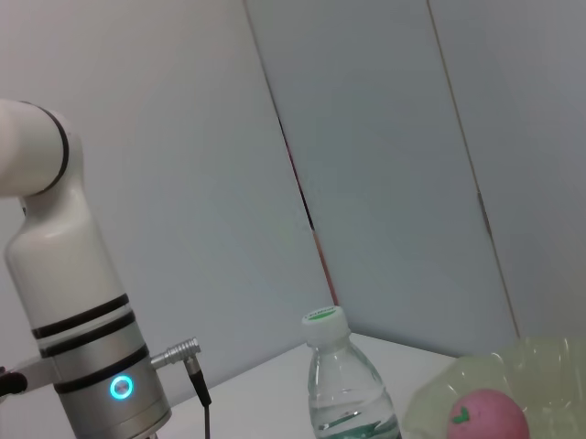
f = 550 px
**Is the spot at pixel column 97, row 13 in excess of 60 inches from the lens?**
no

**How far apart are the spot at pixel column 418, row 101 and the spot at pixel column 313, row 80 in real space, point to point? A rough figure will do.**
8 inches

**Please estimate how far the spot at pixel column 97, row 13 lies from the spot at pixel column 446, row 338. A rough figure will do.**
25 inches

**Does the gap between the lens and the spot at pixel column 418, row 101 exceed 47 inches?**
no

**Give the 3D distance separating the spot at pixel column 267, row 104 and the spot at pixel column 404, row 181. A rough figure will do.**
12 inches

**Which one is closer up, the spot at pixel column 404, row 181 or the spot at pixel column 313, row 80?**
the spot at pixel column 404, row 181

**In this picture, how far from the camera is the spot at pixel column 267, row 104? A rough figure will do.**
35 inches

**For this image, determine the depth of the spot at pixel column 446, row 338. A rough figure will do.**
27 inches

